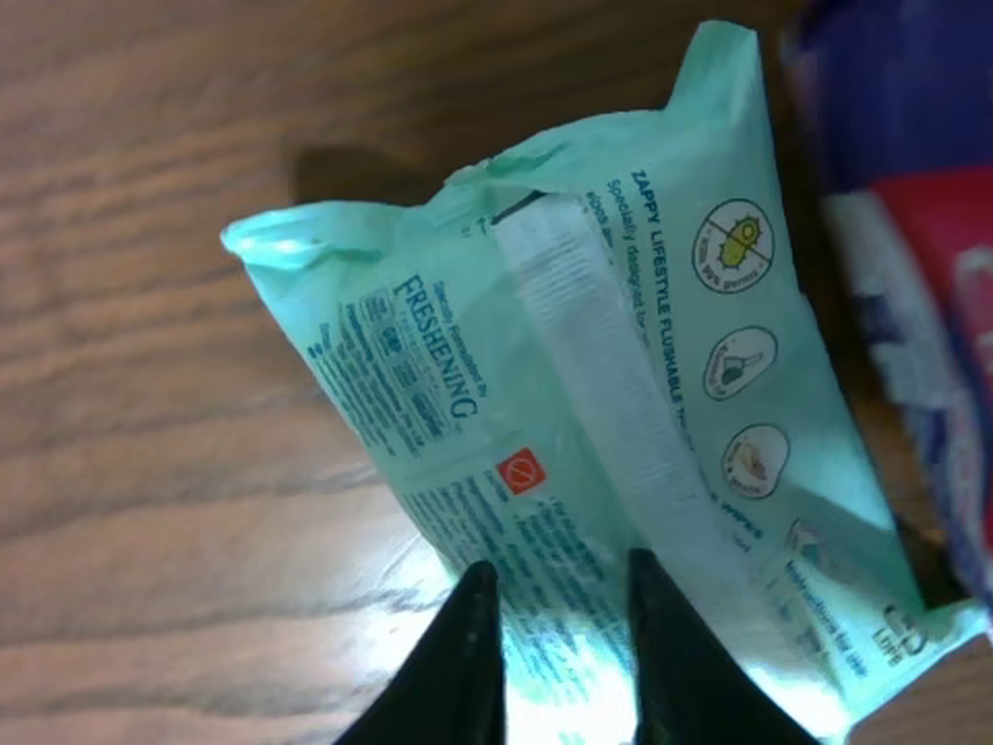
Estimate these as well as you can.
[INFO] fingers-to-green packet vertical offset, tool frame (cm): up by 3.6
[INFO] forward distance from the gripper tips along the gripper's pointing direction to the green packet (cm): 1.8
